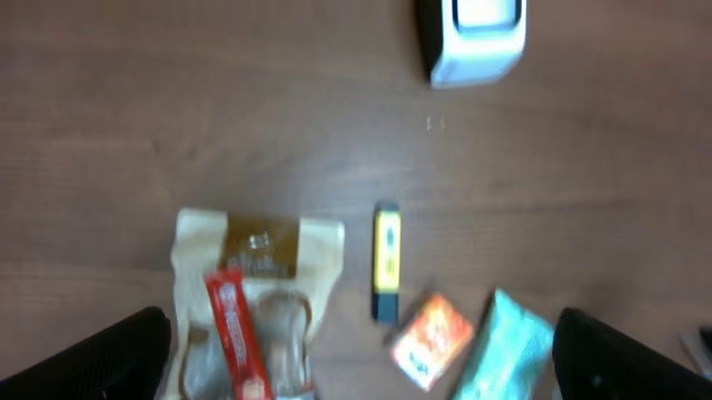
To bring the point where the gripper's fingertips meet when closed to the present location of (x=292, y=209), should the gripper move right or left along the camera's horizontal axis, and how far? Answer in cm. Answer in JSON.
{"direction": "left", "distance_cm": 6.3}

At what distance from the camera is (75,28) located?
1.105ft

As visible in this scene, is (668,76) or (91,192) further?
(668,76)

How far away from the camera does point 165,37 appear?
13.83 inches

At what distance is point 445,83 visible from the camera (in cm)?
40.1

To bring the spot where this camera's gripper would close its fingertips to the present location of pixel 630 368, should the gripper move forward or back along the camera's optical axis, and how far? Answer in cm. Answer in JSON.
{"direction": "back", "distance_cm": 2.7}

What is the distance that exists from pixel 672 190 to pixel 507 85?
0.836 ft

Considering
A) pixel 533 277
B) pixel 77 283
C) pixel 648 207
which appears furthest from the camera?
pixel 648 207

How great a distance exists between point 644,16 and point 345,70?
15.99 inches

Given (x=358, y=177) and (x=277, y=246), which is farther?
(x=358, y=177)

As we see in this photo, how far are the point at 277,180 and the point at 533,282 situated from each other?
0.989 feet

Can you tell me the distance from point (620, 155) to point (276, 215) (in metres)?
0.417

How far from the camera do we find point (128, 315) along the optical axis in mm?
325

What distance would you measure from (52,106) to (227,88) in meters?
0.155

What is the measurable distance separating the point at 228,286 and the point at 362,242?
134 mm

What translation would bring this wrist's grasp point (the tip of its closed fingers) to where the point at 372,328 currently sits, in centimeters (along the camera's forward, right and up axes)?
(27.0, 1.6, -9.6)

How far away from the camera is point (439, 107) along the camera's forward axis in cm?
39.9

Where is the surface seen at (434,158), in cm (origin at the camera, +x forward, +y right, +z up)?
(39.3, 8.4, 4.6)

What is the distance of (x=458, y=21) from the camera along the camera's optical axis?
335 millimetres

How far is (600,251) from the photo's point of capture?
42.2cm

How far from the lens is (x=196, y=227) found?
0.339 metres

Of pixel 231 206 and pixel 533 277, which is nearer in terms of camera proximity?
pixel 231 206

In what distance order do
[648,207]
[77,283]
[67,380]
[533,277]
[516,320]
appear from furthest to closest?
[648,207]
[533,277]
[516,320]
[77,283]
[67,380]

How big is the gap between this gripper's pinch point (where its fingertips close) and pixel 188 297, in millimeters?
275

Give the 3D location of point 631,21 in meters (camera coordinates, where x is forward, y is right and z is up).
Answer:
(0.459, 0.352, 0.230)

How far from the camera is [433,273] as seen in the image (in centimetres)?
38.2

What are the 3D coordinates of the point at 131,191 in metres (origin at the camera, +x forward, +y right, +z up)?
(0.334, -0.209, 0.008)
